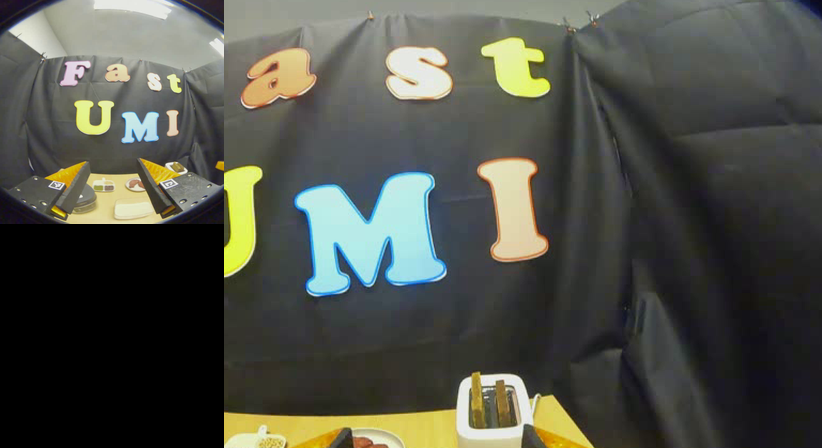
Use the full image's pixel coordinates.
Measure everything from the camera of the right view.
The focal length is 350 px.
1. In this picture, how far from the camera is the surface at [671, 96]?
About 84.0cm
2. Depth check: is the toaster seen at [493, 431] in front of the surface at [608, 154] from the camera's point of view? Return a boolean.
True
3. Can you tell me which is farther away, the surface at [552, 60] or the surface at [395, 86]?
The surface at [552, 60]
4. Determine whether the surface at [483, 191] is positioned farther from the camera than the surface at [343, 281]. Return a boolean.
True
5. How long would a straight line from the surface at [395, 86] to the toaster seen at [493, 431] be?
About 97.7cm
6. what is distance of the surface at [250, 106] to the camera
About 68.1cm
